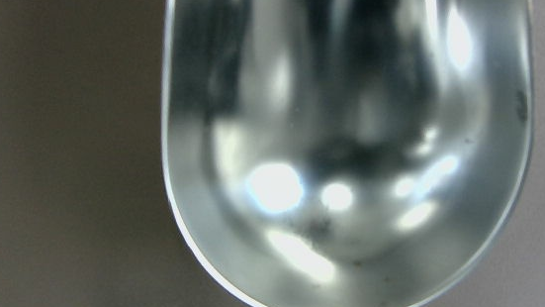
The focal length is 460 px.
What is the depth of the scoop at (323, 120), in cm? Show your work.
Physical size ≈ 12.1 cm
Edge pixels: (162, 120), (530, 120)
Size in the image = 530 - 162 = 368 px
Depth = focal length * physical size / size in the image = 460 * 12.1 / 368 = 15.1 cm
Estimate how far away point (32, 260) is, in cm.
16.2
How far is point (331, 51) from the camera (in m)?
0.146
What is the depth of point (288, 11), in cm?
14.1
